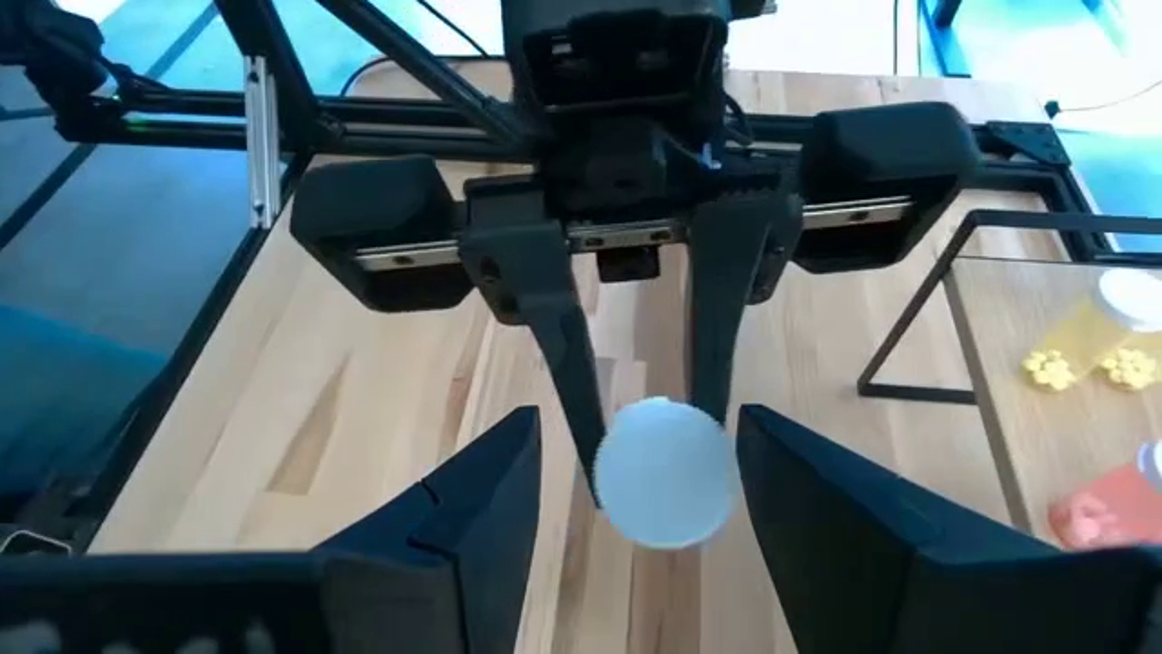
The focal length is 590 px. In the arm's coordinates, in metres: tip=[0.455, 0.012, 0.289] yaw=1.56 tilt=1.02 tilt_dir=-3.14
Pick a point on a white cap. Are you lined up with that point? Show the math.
White cap: at (661, 476)
Spot straight below the gripper: (643, 484)
Gap right in the image ≈ 0.004 m
Gap up in the image ≈ 0.001 m
Image right, in the arm's axes = (cos(yaw), sin(yaw)) = (cos(1.56), sin(1.56)) = (0.011, 1.000)
Image up, in the arm's axes = (-sin(yaw), cos(yaw)) = (-1.000, 0.011)
Move = gap right * image right + gap up * image up = 0.004 * (0.011, 1.000) + 0.001 * (-1.000, 0.011) = (-0.001, 0.004) m
New position = tip + move = (0.455, 0.012) + (-0.001, 0.004) = (0.454, 0.016) m
Distance to move = sqrt((-0.001)^2 + 0.004^2) = 0.004 m
Lined up (within 0.02 m)? 0.004 < 0.02, so yes
